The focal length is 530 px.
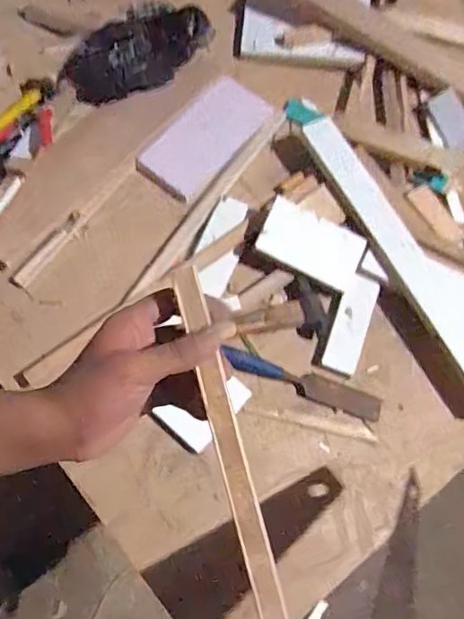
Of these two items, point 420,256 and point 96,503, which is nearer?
point 96,503

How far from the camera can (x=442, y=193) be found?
0.858 metres

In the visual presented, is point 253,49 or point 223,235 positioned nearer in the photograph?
point 223,235

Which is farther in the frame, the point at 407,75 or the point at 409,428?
the point at 407,75

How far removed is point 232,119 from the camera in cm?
86.0

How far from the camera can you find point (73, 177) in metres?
0.775

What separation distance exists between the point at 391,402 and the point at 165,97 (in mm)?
562

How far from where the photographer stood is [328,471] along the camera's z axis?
68.3cm

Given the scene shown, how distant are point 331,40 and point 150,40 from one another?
11.27 inches

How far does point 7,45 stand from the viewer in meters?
0.849

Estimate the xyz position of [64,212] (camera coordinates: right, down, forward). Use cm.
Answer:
(-24.4, -13.8, 76.2)

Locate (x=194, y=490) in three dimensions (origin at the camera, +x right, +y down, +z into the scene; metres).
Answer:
(-0.048, 0.233, 0.651)

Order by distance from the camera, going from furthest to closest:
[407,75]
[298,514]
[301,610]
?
[407,75] → [298,514] → [301,610]

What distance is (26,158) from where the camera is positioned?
0.758 metres

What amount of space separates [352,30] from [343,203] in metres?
0.311

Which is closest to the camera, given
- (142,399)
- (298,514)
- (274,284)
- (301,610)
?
(142,399)

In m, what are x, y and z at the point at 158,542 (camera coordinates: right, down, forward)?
(-0.092, 0.295, 0.628)

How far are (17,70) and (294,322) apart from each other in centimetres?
58.7

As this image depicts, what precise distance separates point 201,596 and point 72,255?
493mm

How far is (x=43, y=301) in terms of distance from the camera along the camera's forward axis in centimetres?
72.7

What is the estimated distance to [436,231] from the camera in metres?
0.842

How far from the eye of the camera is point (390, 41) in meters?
0.921

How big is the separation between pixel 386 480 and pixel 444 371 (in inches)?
6.91
